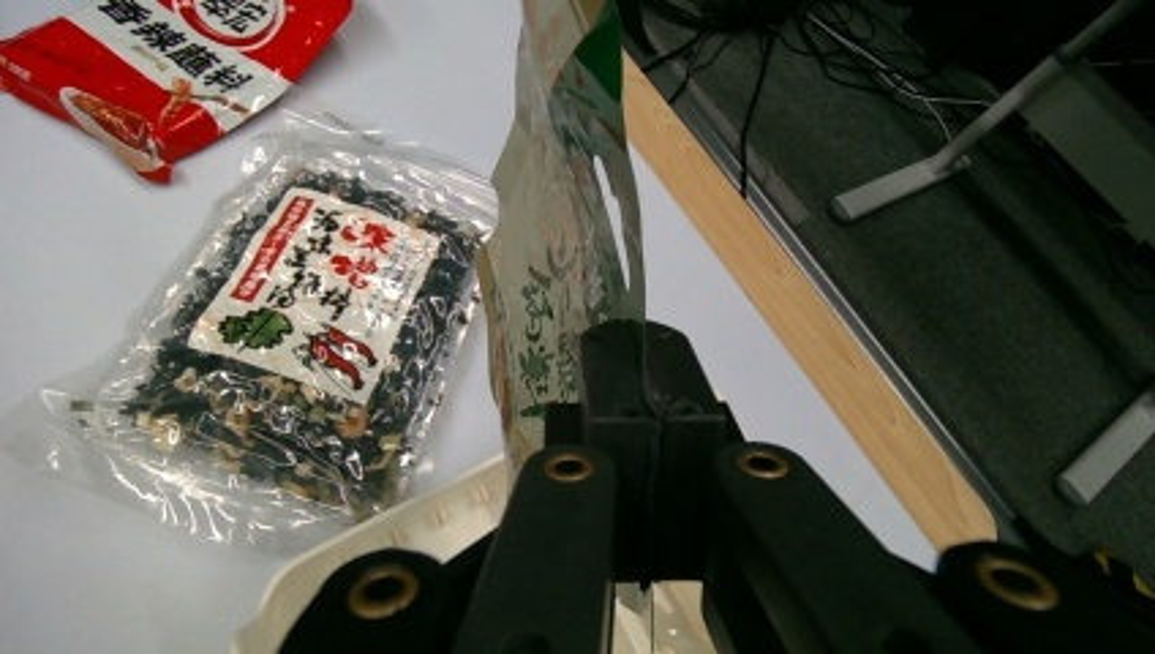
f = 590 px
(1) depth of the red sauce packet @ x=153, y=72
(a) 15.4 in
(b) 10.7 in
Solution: a
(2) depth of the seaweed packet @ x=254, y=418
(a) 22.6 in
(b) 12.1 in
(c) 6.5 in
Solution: b
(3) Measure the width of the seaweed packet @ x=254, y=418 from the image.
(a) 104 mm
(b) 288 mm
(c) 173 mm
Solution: c
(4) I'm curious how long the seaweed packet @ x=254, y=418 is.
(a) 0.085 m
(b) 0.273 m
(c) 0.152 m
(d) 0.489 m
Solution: b
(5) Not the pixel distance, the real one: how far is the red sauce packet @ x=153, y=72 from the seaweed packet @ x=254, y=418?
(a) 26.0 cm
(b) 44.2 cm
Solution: a
